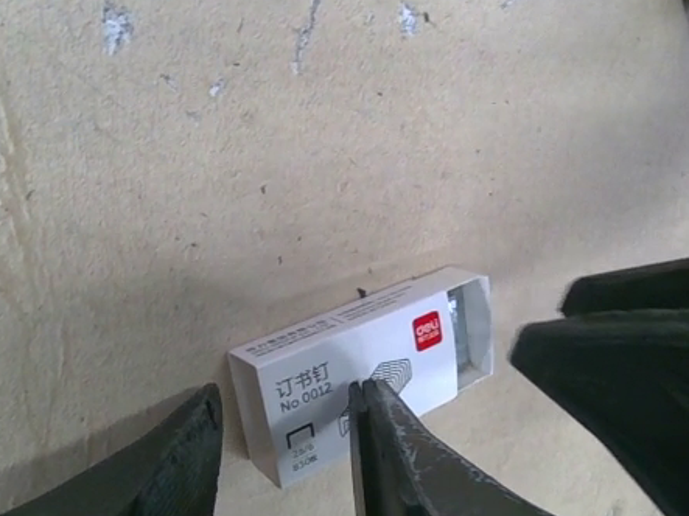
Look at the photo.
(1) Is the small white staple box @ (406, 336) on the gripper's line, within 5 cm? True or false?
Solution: true
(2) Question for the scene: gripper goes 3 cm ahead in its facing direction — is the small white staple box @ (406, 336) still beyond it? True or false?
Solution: false
